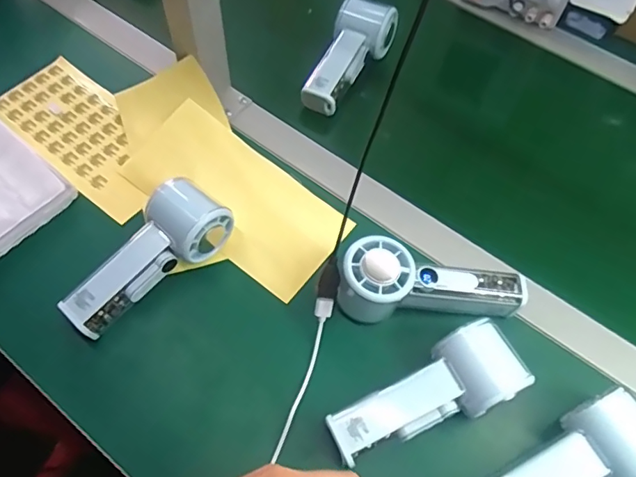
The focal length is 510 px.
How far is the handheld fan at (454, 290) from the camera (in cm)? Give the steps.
Endpoints: (338, 283), (526, 283)
Physical size ≈ 15.4 cm
Size in pixels = 526 − 338 = 188 px
Distance = focal length × physical size / size in pixels = 510 × 15.4 / 188 = 41.8 cm
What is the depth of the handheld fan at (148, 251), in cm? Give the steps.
Endpoints: (207, 194), (86, 336)
Physical size ≈ 15.5 cm
Size in pixels = √((207 − 86)² + (336 − 194)²) = 187 px
Distance = focal length × physical size / size in pixels = 510 × 15.5 / 187 = 42.3 cm
